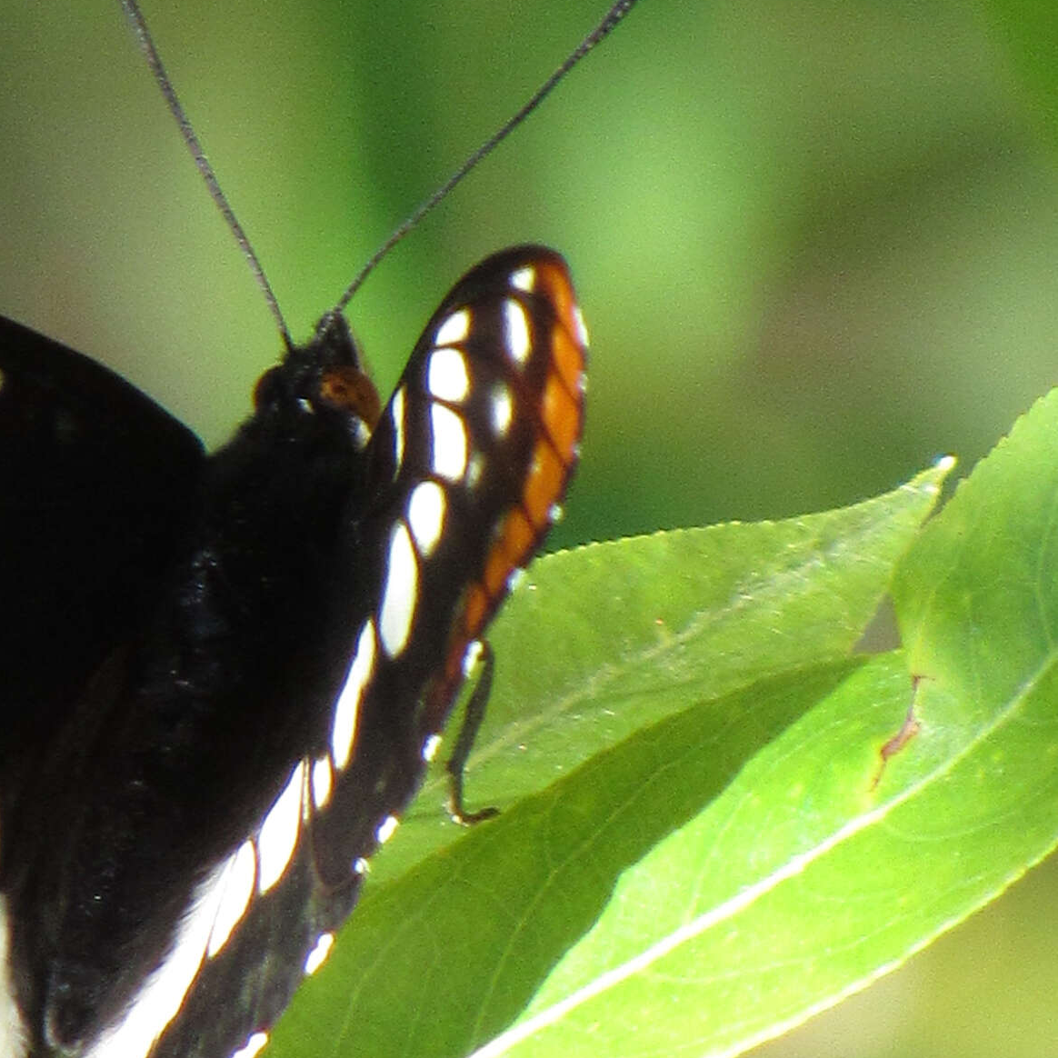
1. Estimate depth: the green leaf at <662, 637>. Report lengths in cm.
6.9 centimeters.
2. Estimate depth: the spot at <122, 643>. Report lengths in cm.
8.8 centimeters.
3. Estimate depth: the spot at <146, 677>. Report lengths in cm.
8.5 centimeters.
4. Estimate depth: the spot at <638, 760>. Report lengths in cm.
6.7 centimeters.
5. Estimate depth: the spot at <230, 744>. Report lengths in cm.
8.3 centimeters.
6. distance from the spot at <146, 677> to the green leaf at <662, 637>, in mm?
20 millimeters.
